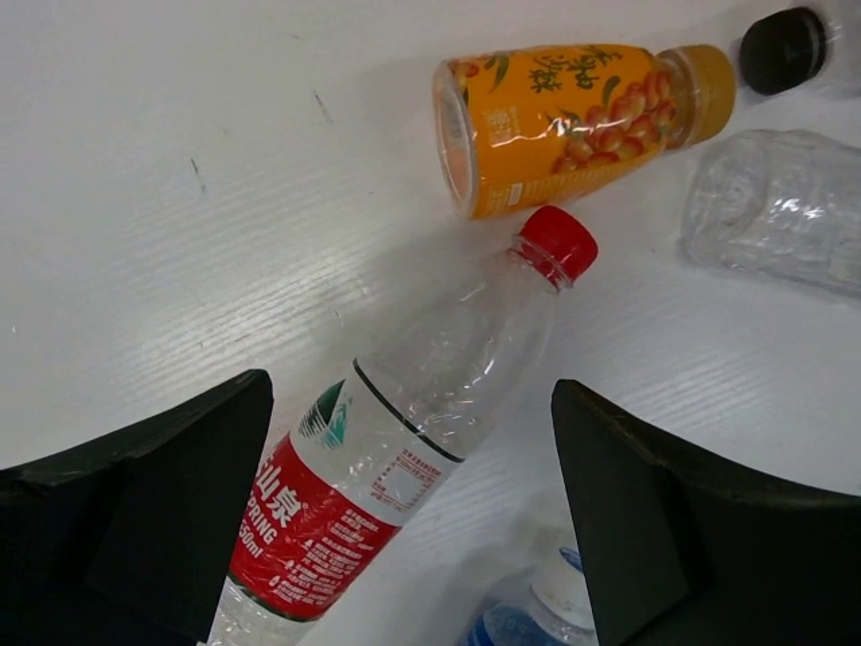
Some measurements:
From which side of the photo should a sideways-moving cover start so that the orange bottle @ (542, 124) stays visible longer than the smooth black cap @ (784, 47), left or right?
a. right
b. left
a
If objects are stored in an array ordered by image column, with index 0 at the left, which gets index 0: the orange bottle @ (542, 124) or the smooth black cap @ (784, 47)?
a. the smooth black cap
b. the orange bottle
b
